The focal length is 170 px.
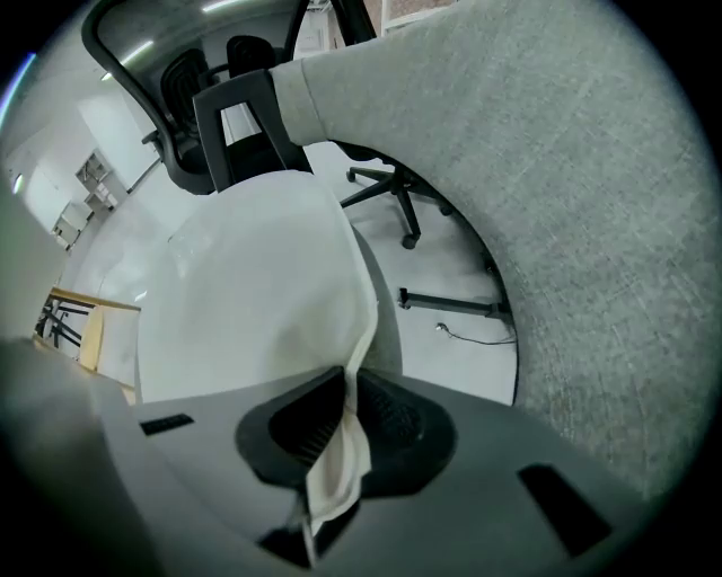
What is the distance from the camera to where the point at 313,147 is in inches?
46.88

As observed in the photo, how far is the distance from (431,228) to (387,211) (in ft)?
0.833

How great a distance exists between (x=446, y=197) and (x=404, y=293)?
478mm

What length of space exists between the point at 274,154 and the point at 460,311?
2.721 ft

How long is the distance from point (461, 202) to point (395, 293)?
579 mm

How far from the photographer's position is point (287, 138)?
18.6cm

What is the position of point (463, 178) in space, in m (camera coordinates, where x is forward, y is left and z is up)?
(0.117, -0.096, 0.096)

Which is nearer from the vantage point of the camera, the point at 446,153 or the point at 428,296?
the point at 446,153

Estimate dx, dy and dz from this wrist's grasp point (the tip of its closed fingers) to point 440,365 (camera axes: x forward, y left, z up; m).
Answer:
(0.475, -0.346, -0.242)

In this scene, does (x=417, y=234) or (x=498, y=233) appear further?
(x=417, y=234)

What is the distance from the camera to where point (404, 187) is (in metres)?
0.752

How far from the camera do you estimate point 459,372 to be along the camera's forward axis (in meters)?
0.566

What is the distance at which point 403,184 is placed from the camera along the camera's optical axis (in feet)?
2.469

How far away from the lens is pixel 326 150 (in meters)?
1.159

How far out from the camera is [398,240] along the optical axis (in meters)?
0.798

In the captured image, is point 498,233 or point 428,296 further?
point 428,296

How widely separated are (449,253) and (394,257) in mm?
291

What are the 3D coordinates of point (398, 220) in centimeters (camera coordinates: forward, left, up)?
(84.8, -24.6, 36.4)

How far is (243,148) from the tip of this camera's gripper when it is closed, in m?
0.602

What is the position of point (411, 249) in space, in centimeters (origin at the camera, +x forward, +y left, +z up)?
(77.6, -28.0, 18.8)

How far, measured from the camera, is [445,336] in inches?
24.34

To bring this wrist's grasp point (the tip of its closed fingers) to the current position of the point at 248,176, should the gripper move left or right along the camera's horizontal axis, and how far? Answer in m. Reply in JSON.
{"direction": "left", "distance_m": 0.312}

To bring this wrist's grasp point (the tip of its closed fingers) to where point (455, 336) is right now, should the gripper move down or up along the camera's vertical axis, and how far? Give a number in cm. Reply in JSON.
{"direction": "down", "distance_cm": 13.8}

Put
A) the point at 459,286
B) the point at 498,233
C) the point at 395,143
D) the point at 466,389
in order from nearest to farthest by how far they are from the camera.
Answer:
the point at 498,233, the point at 395,143, the point at 466,389, the point at 459,286

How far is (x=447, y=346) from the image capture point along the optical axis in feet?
1.981

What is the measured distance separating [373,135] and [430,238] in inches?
29.52

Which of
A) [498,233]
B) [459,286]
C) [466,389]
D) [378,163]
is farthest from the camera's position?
[378,163]
